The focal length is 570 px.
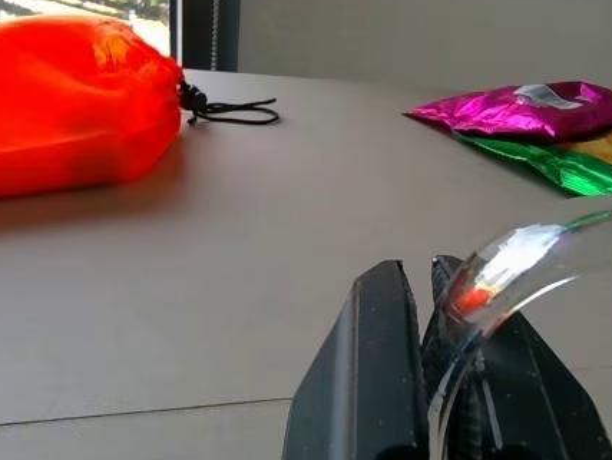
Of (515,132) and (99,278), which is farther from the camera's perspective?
(515,132)

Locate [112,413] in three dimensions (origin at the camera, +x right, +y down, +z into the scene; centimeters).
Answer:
(-4.7, 4.5, 14.3)

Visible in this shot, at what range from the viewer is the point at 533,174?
359 millimetres

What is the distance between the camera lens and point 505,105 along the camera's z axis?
1.277ft

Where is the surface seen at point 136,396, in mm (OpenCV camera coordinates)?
(-43, 42, 149)

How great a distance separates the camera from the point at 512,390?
6.3 centimetres

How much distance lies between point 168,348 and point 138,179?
128mm

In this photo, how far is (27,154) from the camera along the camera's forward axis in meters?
0.229

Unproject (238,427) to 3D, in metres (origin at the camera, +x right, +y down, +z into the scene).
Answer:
(-0.016, 0.049, 0.143)

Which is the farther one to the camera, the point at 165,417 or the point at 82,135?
the point at 82,135

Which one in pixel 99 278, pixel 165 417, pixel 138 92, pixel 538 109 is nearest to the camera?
pixel 165 417

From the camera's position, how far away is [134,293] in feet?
0.633

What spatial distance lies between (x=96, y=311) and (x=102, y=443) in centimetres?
5.6

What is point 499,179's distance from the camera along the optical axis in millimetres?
338

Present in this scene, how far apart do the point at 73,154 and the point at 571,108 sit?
0.301 m

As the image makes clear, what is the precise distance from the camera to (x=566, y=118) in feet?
1.166

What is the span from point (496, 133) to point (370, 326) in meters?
0.340

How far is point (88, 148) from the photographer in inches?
9.55

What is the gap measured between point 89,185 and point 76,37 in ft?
0.216

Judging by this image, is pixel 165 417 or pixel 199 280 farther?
pixel 199 280

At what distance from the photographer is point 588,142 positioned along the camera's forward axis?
0.349 meters

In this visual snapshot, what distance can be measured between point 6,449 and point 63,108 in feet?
0.491

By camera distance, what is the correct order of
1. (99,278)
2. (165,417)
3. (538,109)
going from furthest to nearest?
(538,109)
(99,278)
(165,417)
